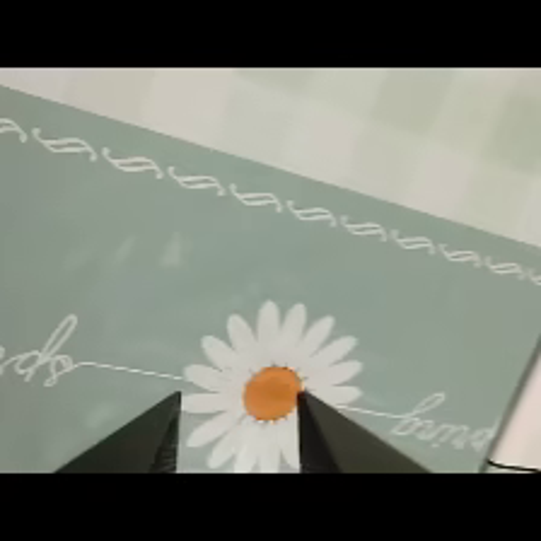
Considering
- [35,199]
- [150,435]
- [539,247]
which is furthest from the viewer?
[539,247]

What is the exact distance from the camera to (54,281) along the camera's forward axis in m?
0.30

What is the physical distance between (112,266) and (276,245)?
96mm

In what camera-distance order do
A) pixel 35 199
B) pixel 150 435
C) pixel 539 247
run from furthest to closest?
pixel 539 247
pixel 35 199
pixel 150 435

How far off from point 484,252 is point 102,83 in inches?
10.08

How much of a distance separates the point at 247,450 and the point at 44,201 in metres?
0.20

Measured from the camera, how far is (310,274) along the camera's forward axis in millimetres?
339

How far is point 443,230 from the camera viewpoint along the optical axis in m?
0.35

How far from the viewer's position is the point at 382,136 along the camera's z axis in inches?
12.62

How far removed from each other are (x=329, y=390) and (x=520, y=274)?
0.495 ft

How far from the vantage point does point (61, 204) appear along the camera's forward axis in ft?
0.96

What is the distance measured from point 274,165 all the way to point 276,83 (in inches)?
1.70

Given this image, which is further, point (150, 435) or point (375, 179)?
point (375, 179)

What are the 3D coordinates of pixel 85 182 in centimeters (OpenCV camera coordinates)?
(-7.9, -6.3, 29.3)

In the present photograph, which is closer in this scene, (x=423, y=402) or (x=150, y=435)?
(x=150, y=435)

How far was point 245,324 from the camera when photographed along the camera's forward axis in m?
0.34

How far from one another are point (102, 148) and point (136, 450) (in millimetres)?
194

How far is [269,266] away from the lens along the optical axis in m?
0.33

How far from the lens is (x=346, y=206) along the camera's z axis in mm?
331

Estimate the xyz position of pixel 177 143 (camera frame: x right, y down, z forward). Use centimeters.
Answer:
(-3.1, -8.5, 29.7)

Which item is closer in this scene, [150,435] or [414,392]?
[150,435]

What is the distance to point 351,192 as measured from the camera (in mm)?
328

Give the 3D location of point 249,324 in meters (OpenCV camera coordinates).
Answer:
(0.009, 0.014, 0.341)
